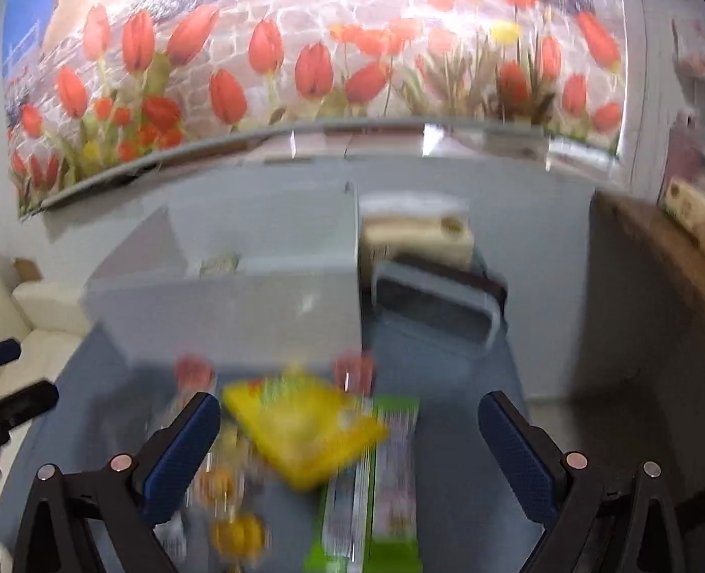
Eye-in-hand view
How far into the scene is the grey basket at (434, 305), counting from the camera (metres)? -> 0.303
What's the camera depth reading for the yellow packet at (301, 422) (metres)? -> 0.214
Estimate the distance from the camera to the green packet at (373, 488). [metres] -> 0.185
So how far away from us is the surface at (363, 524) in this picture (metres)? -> 0.163
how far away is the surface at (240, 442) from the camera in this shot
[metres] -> 0.207
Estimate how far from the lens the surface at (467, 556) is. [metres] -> 0.147
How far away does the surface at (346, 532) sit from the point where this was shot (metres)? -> 0.160
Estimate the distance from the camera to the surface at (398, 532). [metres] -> 0.158
